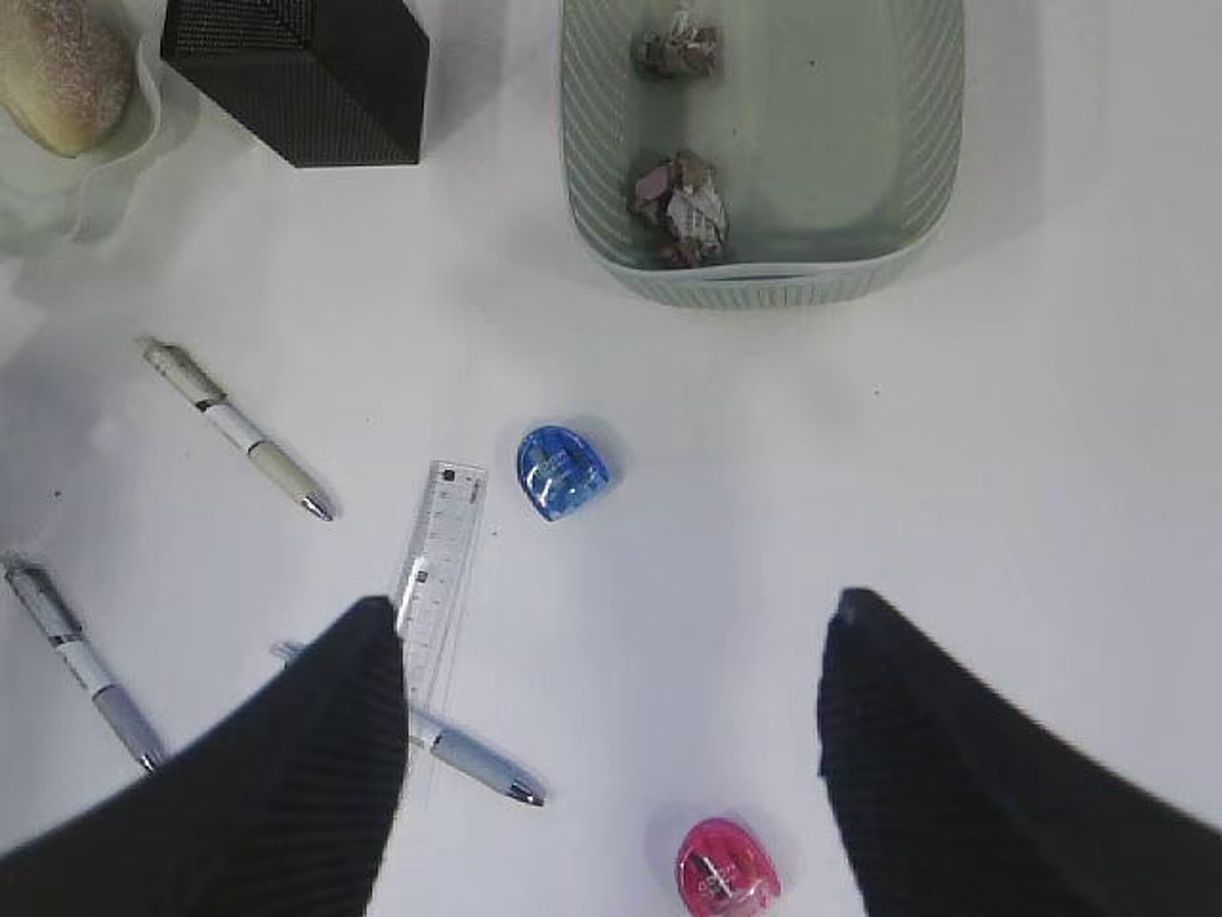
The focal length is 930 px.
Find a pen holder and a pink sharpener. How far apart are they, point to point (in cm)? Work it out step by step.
Pen holder: at (325, 77), depth ≈ 40.4 cm
Pink sharpener: at (722, 868), depth ≈ 38.6 cm
Gap in the image plane ≈ 37.1 cm
Depth gap = 40.4 − 38.6 = 1.8 cm
Straight-line distance = √(gap in the image plane² + depth gap²) = √(37.1² + 1.8²) = 37.1 cm
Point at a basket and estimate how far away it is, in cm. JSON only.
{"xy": [825, 123], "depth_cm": 44.5}
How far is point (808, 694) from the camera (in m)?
0.406
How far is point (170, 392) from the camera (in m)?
0.494
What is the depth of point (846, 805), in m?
0.109
